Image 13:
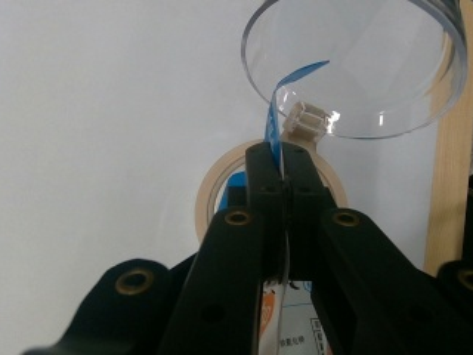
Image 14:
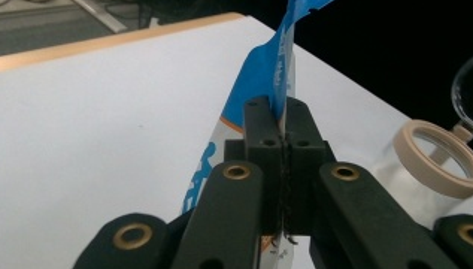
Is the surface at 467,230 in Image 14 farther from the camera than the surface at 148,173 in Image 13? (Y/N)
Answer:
N.
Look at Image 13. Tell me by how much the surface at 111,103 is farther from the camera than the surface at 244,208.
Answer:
7.2 inches.
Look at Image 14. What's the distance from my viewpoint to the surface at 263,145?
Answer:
3.4 inches.
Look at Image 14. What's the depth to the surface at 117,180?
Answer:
10.6 inches.
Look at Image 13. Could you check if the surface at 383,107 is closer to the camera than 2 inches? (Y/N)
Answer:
N.
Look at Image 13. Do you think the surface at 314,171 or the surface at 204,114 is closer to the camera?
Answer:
The surface at 314,171.
